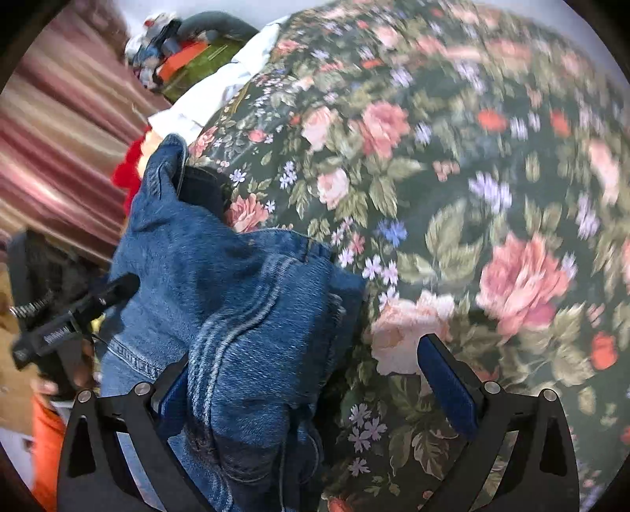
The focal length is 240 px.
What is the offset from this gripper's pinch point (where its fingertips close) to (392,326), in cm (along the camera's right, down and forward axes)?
(4.4, 0.0, 0.9)

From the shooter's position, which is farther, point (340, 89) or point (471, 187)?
point (340, 89)

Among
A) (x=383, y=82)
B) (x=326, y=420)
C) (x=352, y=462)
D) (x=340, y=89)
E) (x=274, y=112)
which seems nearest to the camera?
(x=352, y=462)

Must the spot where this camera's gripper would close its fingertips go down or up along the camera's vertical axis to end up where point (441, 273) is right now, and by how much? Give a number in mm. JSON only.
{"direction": "up", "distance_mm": 32}

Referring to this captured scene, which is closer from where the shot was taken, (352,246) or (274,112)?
(352,246)

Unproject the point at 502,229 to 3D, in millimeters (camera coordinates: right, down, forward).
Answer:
(106, -21, 109)

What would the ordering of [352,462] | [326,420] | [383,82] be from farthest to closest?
[383,82], [326,420], [352,462]

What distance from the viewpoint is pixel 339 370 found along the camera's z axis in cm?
14.2

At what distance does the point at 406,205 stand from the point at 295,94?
22.5 cm

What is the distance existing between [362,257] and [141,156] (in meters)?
0.533

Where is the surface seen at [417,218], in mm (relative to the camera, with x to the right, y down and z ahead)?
(65, -31, 146)

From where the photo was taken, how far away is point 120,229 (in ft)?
3.994

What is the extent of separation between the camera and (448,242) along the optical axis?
0.130 meters

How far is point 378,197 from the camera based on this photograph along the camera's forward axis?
0.169 meters

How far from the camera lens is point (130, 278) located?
0.500ft

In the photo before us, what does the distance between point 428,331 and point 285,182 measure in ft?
0.629

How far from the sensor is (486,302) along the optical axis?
0.110 m

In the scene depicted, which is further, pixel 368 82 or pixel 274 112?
pixel 274 112

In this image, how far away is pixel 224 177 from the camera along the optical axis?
0.267 meters

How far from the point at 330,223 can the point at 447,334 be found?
0.128 metres

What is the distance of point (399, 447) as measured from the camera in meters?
0.096

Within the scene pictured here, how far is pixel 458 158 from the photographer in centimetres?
13.0

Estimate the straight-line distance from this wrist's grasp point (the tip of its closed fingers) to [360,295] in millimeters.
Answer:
38

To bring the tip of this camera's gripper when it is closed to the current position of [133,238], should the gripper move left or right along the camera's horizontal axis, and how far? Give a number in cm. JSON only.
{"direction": "left", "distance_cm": 16.2}

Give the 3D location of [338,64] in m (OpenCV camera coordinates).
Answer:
(0.031, -0.303, 0.270)

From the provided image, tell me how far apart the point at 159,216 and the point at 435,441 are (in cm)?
23.3

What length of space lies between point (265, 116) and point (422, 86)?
20.0 centimetres
